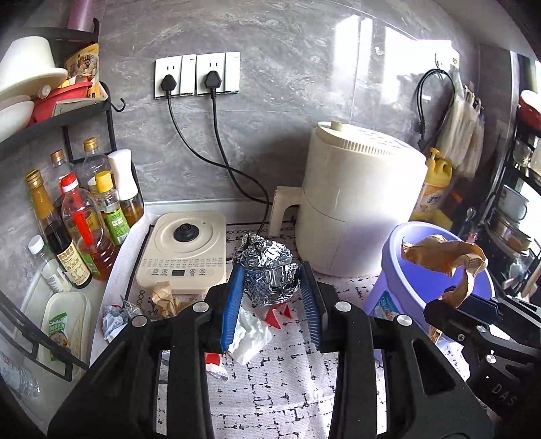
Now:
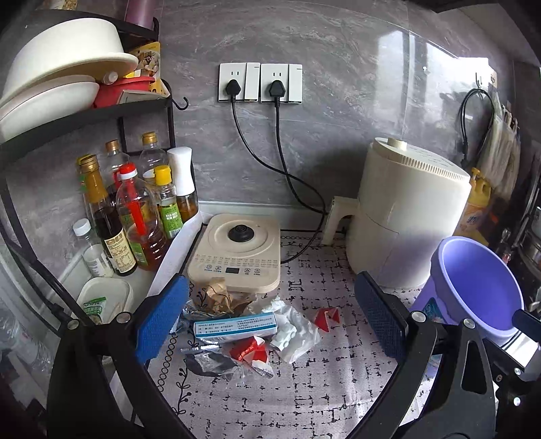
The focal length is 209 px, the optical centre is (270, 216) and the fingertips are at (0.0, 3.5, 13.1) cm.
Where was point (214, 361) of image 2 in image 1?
[167, 367]
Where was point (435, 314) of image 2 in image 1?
[390, 307]
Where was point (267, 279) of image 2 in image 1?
[213, 279]
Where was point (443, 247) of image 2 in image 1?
[395, 235]
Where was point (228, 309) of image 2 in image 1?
[173, 314]
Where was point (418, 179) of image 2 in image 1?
[366, 163]
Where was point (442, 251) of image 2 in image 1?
[394, 240]
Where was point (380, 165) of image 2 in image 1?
[324, 151]
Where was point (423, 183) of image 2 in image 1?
[371, 167]
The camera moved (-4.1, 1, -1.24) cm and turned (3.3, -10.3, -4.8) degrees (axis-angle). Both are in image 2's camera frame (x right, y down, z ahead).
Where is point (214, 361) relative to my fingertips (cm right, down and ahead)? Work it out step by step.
In image 1: (167, 367)
Lens distortion: too large to triangulate
Depth by eye ≈ 20.3 cm
Right of the camera ≈ -6.8 cm
Down from the camera ≈ 17.7 cm
Offset = (right, down, depth) - fingertips = (-6.8, 17.7, 20.3) - (0.0, 3.5, 13.1) = (-6.8, 14.2, 7.2) cm
Between the fingers? no
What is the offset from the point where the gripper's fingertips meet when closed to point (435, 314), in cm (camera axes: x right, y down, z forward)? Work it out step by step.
In image 1: (390, 307)
Lens distortion: too large to triangulate
Depth by eye ≈ 17.5 cm
Right of the camera ≈ 20.4 cm
Down from the camera ≈ 12.1 cm
Offset = (right, down, depth) - fingertips = (20.4, 12.1, 17.5) - (0.0, 3.5, 13.1) = (20.4, 8.6, 4.4) cm
Between the fingers? no
